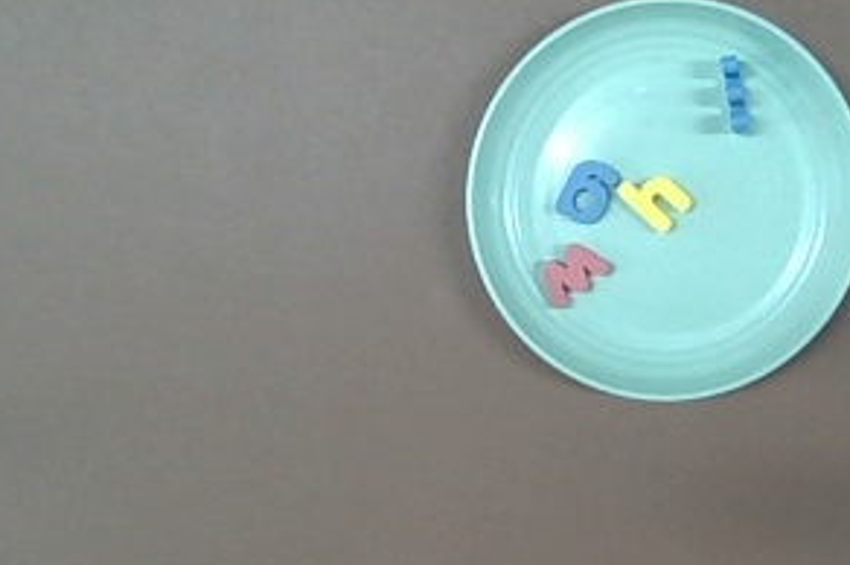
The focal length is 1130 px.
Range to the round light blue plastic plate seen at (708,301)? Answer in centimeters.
58.7 cm from the camera.
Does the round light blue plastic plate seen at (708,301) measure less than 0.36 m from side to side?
yes
